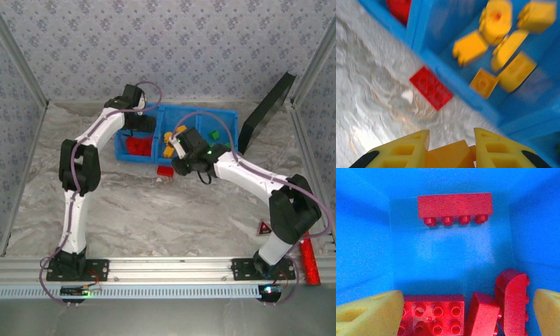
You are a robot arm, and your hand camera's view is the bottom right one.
What forward distance along the gripper's pointing direction separates the fingertips from the long red studded brick at (x=454, y=205) in centimeters? Just the number. 6.8
the move, not forward, that aims the claw at the long red studded brick at (x=454, y=205) in centimeters? Just the number. Count left and down as positive. 1.1, -3.8
